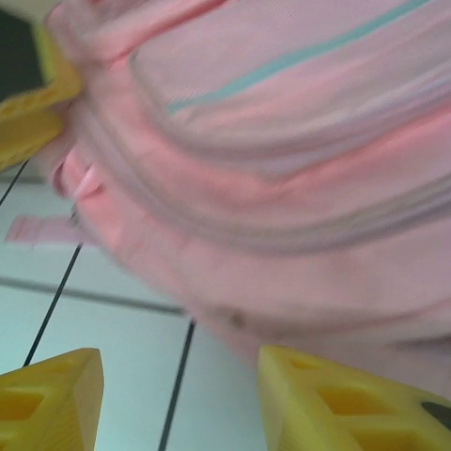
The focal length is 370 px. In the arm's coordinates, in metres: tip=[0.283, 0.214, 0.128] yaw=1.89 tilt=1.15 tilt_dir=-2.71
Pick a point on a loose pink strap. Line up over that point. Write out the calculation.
Loose pink strap: pixel (41, 228)
Spot straight below the gripper: (238, 441)
Gap right in the picture ≈ -0.140 m
Gap up in the picture ≈ 0.157 m
Picture right, in the arm's axes = (cos(yaw), sin(yaw)) = (cos(1.89), sin(1.89)) = (-0.314, 0.949)
Picture up, in the arm's axes = (-sin(yaw), cos(yaw)) = (-0.949, -0.314)
Move = gap right * picture right + gap up * picture up = -0.140 * (-0.314, 0.949) + 0.157 * (-0.949, -0.314) = (-0.105, -0.182) m
Target = tip + move = (0.283, 0.214) + (-0.105, -0.182) = (0.178, 0.032) m
Length of the move = sqrt((-0.105)^2 + (-0.182)^2) = 0.210 m
Lined up to begin with (within 0.02 m)? 0.210 >= 0.02, so no
